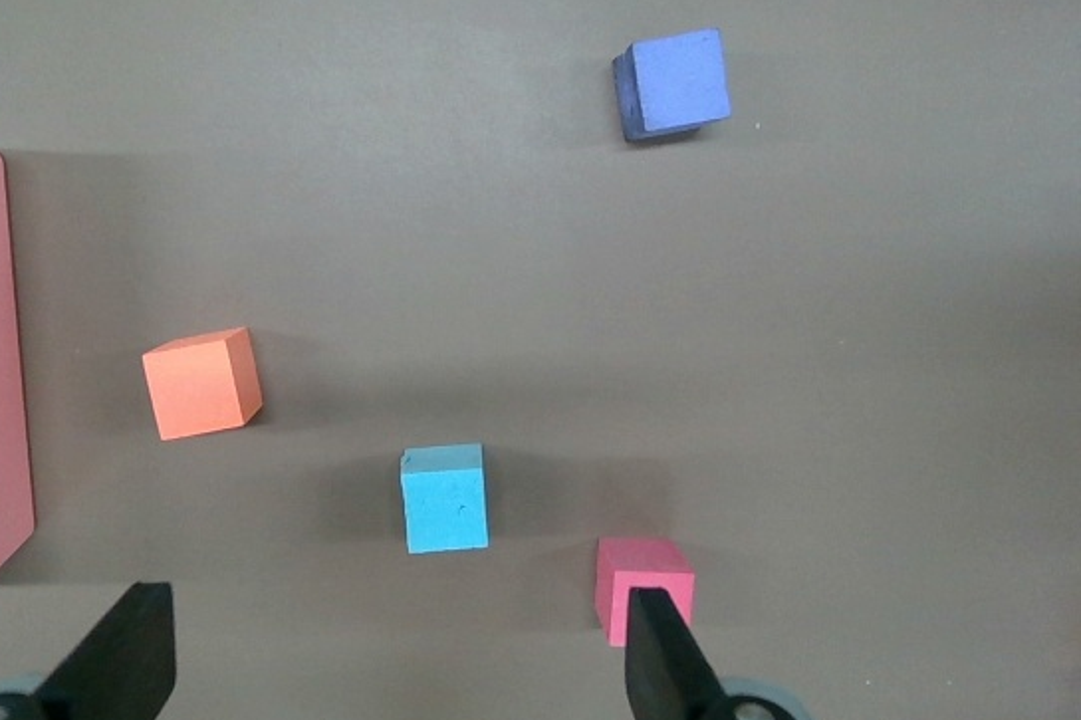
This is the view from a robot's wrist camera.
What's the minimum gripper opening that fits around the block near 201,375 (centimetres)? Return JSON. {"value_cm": 7.5}
